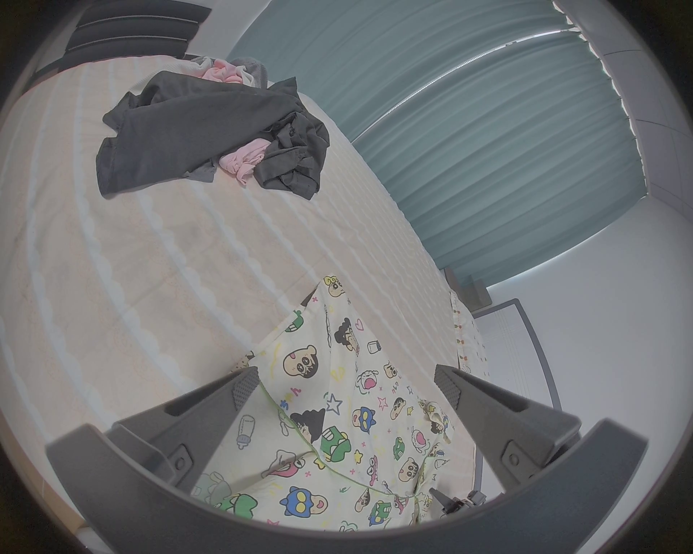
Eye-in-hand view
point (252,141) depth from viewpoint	256 mm.
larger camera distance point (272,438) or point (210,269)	Point (210,269).
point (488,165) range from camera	978 mm.
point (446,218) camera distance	1296 mm.
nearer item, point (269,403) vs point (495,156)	Point (269,403).
